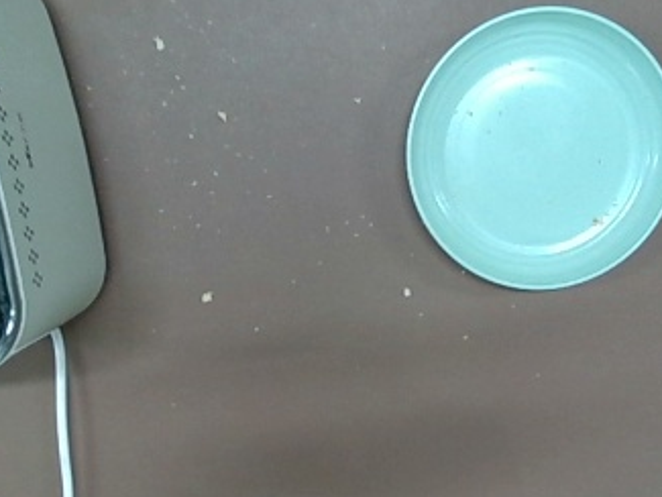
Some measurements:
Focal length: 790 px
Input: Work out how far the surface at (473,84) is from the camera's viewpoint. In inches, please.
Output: 22.4 inches
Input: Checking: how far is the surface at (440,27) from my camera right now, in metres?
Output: 0.572 metres
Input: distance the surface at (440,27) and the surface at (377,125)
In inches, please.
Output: 3.2 inches
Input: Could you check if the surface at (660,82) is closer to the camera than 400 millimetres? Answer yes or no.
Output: no
